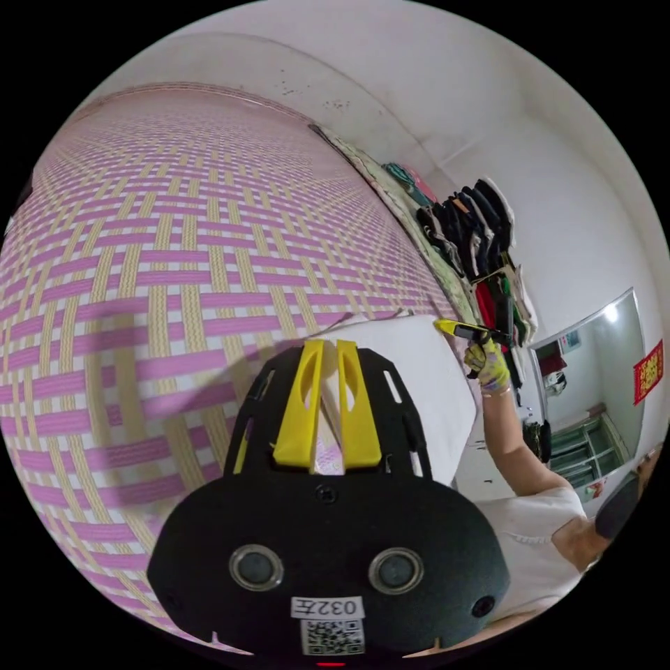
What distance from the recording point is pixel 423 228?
759 mm

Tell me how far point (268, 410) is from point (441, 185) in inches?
103.45

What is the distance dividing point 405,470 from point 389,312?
29.6cm

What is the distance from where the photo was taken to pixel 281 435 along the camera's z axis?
0.067 metres

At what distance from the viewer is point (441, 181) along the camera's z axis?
5.153ft

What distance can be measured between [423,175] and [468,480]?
3176 millimetres

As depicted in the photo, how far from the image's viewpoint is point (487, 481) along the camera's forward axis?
112.8 cm

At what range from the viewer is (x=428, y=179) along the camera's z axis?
5.397 feet

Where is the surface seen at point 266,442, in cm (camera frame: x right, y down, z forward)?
(-2.6, 3.7, 6.4)

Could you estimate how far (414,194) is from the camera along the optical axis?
1.412m

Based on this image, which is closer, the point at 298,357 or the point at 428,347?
the point at 298,357

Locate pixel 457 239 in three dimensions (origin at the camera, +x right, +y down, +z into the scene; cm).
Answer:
(52.7, -45.3, 69.6)

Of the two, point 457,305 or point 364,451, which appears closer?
point 364,451

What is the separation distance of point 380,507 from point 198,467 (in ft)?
0.405

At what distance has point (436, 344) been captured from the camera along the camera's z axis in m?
0.365

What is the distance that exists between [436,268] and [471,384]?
461 millimetres

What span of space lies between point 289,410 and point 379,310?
260mm

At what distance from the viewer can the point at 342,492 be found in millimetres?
46

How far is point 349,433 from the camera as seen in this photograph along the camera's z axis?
6.9 centimetres

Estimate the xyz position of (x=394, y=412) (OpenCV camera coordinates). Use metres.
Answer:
(0.024, 0.029, 0.077)

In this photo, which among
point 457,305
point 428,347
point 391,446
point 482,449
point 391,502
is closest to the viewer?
point 391,502

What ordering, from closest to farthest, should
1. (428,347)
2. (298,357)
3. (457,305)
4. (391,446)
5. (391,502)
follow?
(391,502) → (391,446) → (298,357) → (428,347) → (457,305)

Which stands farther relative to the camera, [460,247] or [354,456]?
[460,247]
